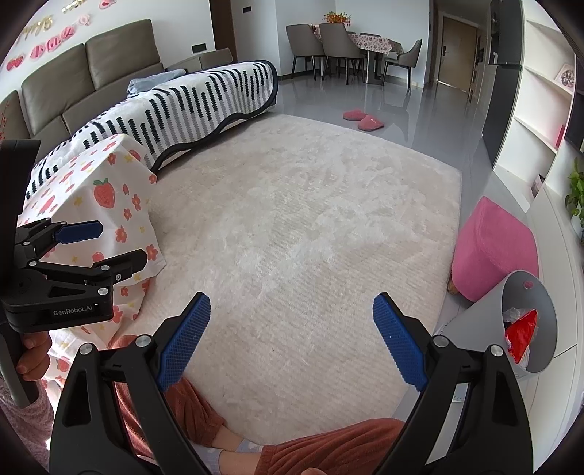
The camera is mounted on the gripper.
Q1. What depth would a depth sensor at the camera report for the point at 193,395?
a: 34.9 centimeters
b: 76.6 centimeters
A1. a

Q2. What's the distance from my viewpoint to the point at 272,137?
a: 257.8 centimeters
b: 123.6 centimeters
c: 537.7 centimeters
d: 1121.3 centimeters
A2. b

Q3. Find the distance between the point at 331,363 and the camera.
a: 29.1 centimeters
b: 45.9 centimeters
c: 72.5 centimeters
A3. b

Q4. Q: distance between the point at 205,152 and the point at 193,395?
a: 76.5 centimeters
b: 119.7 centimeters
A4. b

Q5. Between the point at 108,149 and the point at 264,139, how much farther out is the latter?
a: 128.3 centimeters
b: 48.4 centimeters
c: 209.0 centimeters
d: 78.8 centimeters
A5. d

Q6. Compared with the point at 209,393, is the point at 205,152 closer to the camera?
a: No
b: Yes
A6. a

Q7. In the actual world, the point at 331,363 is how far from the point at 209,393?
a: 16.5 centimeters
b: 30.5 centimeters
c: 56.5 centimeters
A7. b

